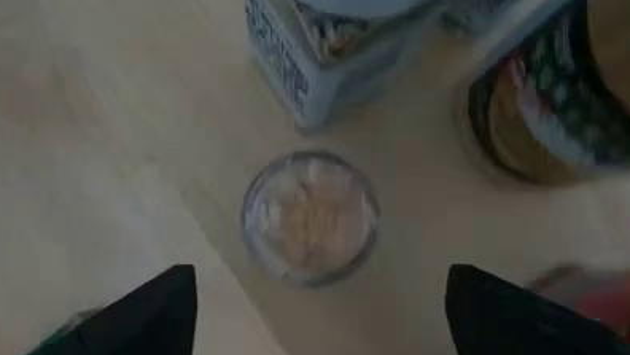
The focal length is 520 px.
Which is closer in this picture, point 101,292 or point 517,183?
point 517,183

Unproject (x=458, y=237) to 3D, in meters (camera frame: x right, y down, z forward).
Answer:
(0.053, 0.023, 0.197)

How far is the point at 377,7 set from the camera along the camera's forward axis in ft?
0.341

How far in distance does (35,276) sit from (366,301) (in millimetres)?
217

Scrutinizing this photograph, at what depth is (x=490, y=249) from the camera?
198 millimetres

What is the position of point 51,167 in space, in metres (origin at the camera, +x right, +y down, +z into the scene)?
(-0.176, -0.006, 0.332)

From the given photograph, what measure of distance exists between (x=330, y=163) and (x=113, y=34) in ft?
0.746

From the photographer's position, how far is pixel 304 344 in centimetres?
32.9

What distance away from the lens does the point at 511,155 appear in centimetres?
17.0

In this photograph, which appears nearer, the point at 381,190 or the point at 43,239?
the point at 381,190

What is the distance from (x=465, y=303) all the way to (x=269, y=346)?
250mm

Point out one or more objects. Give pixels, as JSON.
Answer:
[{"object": "small tan-lidded jar", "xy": [309, 214]}]

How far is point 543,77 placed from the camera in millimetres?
135

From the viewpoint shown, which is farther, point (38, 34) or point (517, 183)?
point (38, 34)

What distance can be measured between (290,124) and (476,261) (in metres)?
0.182

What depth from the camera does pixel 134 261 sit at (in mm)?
328

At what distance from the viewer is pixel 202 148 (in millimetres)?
341

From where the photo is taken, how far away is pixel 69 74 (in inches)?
13.46
